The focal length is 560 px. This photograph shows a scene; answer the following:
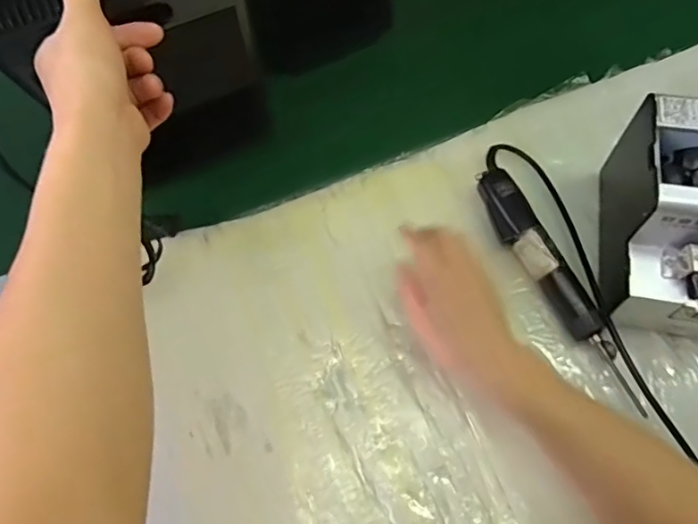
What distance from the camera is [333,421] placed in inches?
21.37

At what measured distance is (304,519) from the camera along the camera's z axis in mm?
507

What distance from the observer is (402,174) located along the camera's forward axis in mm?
646

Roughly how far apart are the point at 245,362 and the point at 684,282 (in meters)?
0.416

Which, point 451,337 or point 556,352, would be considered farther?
point 556,352

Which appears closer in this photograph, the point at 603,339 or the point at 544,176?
the point at 603,339

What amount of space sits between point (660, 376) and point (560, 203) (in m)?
0.198

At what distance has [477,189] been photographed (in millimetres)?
609

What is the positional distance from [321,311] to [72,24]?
0.358 m

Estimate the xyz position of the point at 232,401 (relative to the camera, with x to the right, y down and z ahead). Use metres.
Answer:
(-0.116, 0.137, 0.556)

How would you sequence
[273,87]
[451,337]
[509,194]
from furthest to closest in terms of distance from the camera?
1. [273,87]
2. [509,194]
3. [451,337]

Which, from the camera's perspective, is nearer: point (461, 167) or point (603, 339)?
point (603, 339)

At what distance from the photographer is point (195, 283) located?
1.980ft

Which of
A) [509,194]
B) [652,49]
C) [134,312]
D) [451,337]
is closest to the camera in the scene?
[134,312]

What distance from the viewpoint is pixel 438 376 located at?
0.554 metres

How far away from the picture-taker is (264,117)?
72.5 cm

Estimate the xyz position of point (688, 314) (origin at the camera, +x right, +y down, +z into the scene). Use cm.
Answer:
(30.3, 4.6, 50.3)

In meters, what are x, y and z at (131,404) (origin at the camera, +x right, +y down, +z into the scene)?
(-0.110, 0.072, 0.284)

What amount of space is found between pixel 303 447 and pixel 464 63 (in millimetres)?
1742

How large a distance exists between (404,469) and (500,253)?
238mm

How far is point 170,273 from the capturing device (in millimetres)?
604

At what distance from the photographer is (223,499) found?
52.0 centimetres

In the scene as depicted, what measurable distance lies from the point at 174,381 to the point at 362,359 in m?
0.191
